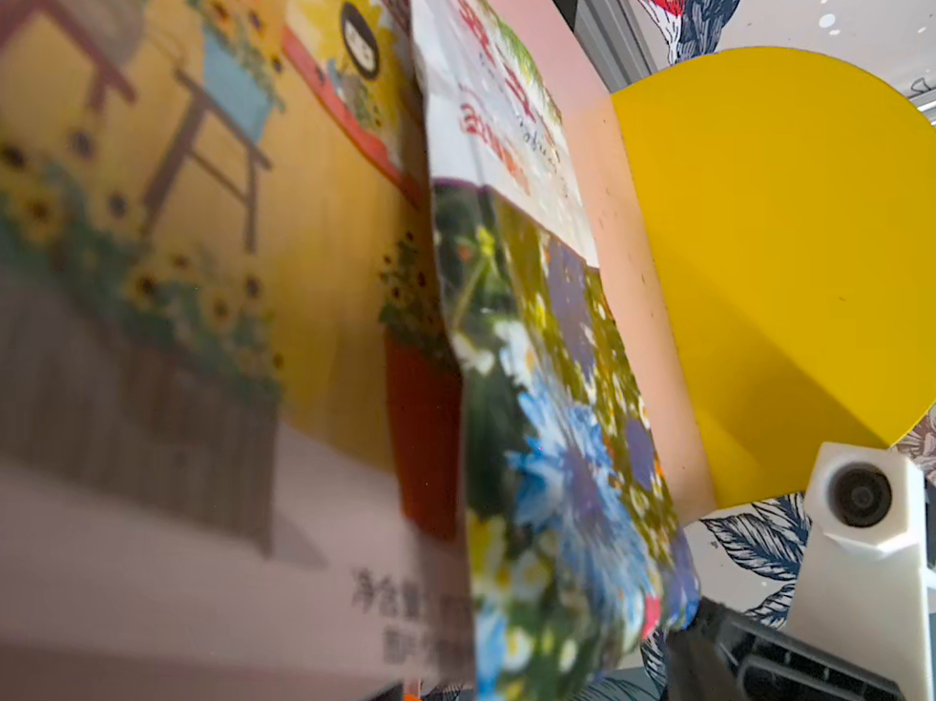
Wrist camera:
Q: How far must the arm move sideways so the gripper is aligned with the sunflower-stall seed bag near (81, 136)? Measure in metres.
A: Left: 0.03 metres.
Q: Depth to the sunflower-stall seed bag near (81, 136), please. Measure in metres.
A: Approx. 0.05 metres.
